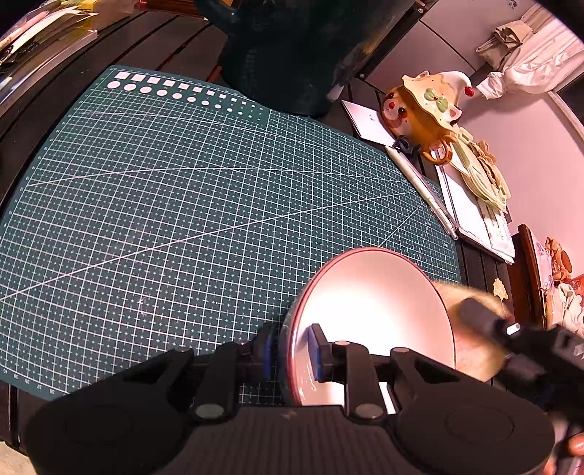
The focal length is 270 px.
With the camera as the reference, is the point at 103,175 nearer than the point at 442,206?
Yes

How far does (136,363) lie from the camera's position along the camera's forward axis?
0.129m

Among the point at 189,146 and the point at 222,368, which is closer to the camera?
the point at 222,368

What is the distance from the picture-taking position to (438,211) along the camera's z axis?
0.298 m

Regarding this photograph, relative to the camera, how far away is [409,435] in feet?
0.160

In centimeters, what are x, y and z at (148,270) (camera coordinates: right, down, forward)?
(-8.7, 0.3, 14.9)

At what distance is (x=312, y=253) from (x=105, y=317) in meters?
0.151

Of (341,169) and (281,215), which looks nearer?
(281,215)

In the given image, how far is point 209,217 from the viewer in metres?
0.179

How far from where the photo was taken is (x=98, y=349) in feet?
0.399

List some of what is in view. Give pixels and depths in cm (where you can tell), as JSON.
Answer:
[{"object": "figurine teapot", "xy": [427, 106], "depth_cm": 27.0}, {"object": "dark green bin", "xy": [299, 47], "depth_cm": 18.7}, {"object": "pen", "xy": [420, 182], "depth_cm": 29.7}, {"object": "white bowl", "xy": [372, 311], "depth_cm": 17.0}, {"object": "green cutting mat", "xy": [181, 205], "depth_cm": 17.2}, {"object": "beige sponge", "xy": [477, 358]}]

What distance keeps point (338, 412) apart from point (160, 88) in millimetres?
280

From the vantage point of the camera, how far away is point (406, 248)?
0.842ft

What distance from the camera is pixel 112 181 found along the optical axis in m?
0.154

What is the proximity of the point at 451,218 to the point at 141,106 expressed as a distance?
14.63 inches

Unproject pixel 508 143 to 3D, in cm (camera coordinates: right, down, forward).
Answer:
(114.8, -64.5, 97.3)

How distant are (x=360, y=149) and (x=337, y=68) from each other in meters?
0.098

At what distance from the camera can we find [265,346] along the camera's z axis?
101 mm
